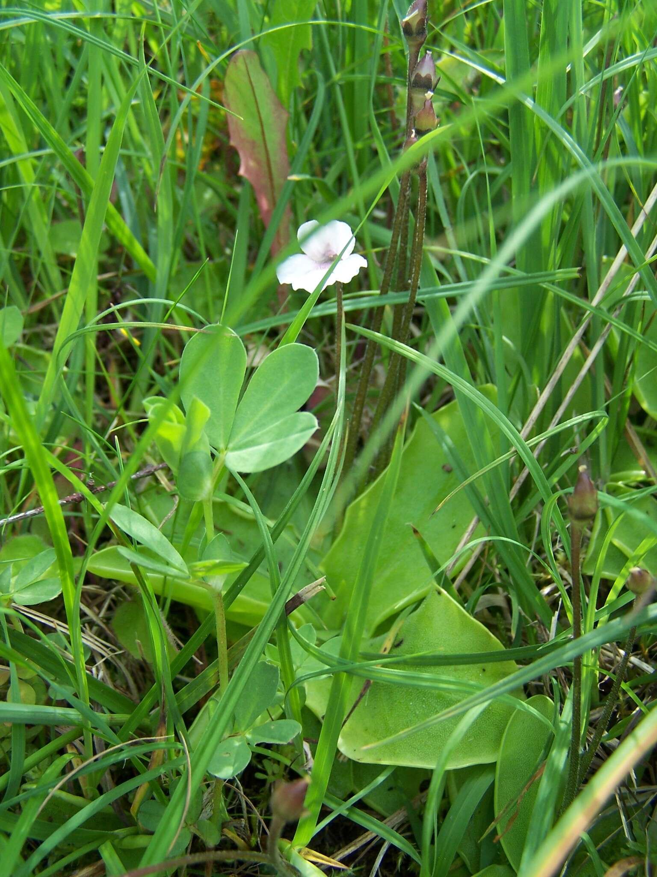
The seed capsule @ <583, 497> from the spot at <412, 502>, distance?

roughly 0.077 meters

What's the range from the camera to the broad oval leaf @ <397, 532>?

0.243 meters.

Give me the range from the camera to the red-tinged leaf @ <258, 135>.

The depth is 0.277 meters.

Need depth of the white flower from the camera.

About 0.234 meters from the camera.

distance from camera to the spot at <247, 404>?

Looks like 0.195 meters.

Is it the case that the seed capsule @ <583, 497> lies farther from the camera than the plant stem @ <385, 289>?

no

Depth to the spot at <422, 635>, please.

Somewhere near 0.220 meters.

